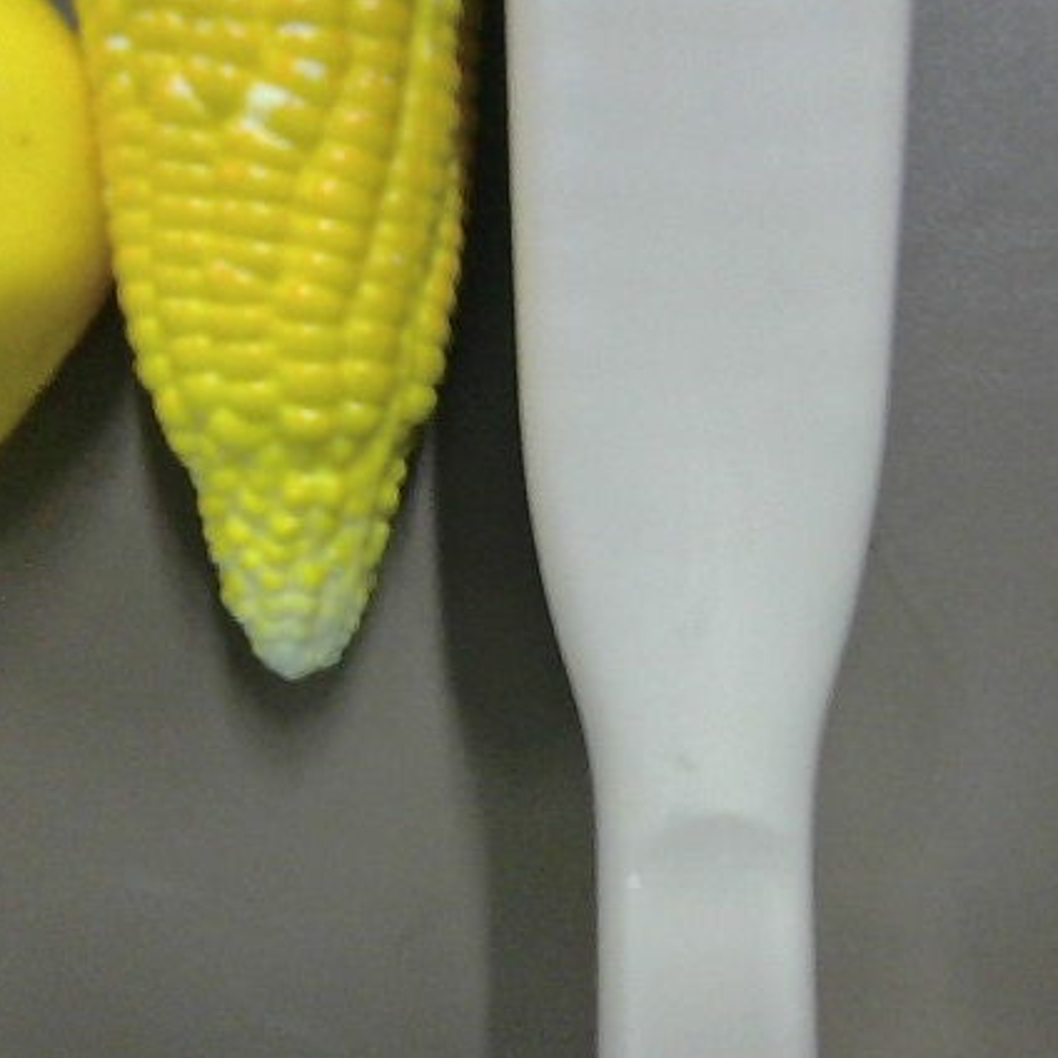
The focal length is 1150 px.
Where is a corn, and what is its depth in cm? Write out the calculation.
Position in the image: (280, 113)
Opposite edges: (128, 324), (447, 324)
Size in the image = 447 − 128 = 319 px
Actual size ≈ 3.7 cm
Depth = focal length × actual size / size in the image = 1150 × 3.7 / 319 = 13.3 cm
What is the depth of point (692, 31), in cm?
10.8
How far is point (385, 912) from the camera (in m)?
0.188
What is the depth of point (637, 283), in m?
0.112
